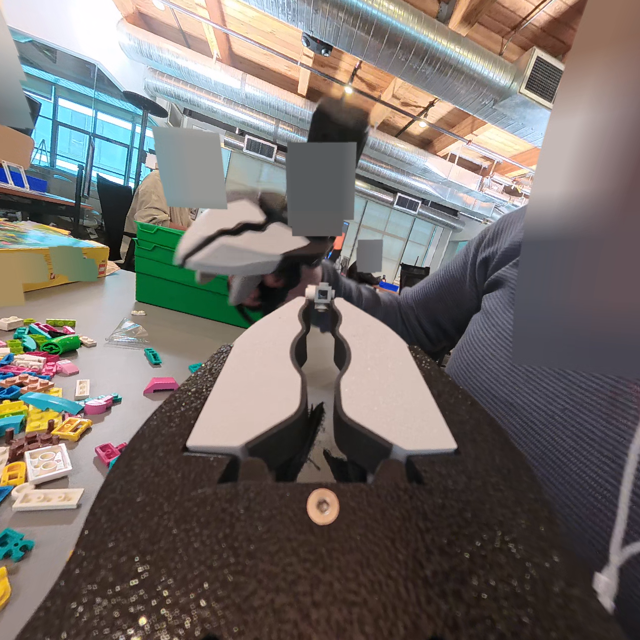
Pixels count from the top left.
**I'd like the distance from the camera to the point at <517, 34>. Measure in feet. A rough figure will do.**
8 ft

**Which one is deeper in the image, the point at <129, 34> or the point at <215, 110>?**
The point at <215, 110>

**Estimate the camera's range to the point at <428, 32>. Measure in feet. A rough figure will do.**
7 ft

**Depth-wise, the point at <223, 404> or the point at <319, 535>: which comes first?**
The point at <319, 535>

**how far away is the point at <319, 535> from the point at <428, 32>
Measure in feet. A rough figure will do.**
10 ft

